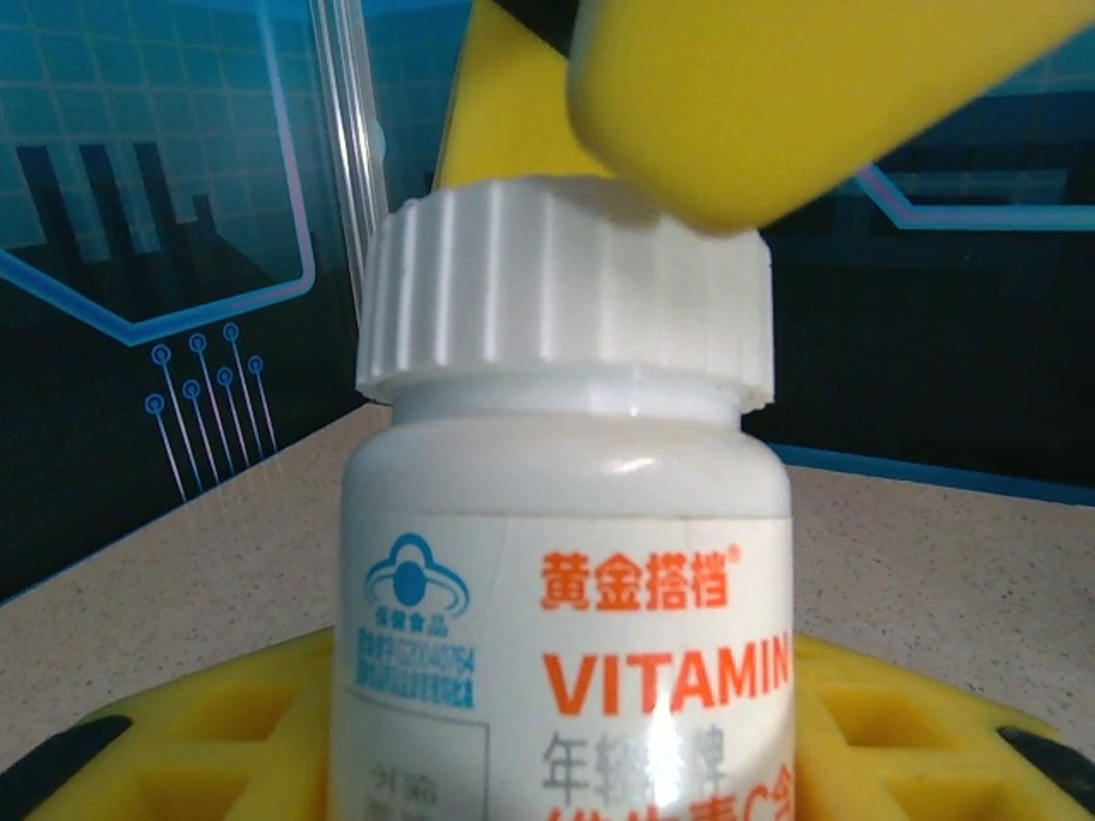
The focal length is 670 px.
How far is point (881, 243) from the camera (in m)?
0.55
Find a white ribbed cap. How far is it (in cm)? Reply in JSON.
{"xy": [531, 274], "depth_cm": 4.9}
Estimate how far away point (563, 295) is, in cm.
4.9
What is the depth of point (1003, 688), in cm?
34.6
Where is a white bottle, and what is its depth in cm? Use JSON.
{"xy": [565, 633], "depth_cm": 4.4}
